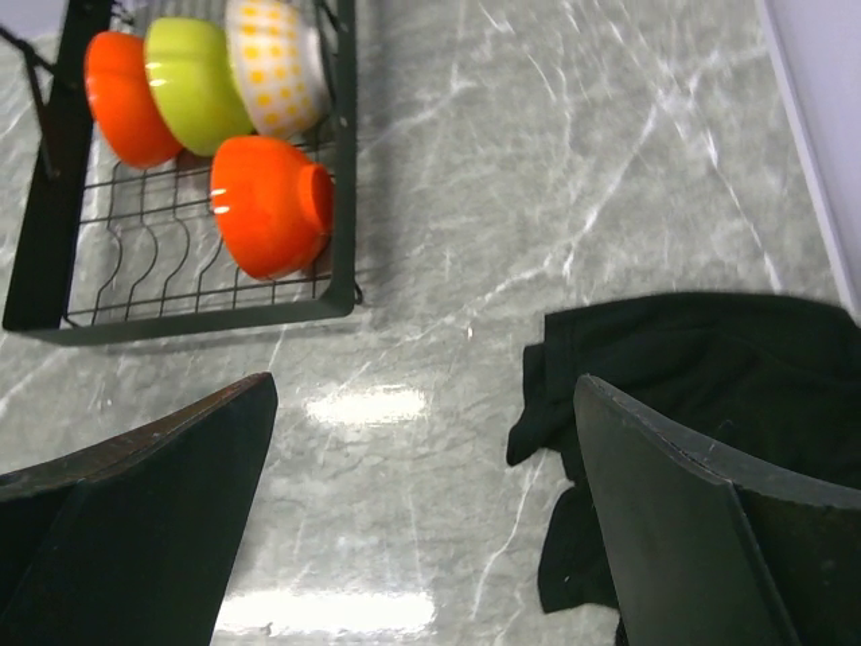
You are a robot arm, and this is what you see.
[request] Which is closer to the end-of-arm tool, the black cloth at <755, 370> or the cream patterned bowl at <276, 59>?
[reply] The black cloth
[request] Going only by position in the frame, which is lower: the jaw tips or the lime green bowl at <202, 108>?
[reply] The jaw tips
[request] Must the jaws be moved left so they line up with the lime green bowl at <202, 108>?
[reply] Yes
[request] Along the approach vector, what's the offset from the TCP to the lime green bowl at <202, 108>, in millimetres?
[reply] 317mm
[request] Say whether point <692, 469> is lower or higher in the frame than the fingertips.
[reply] Lower
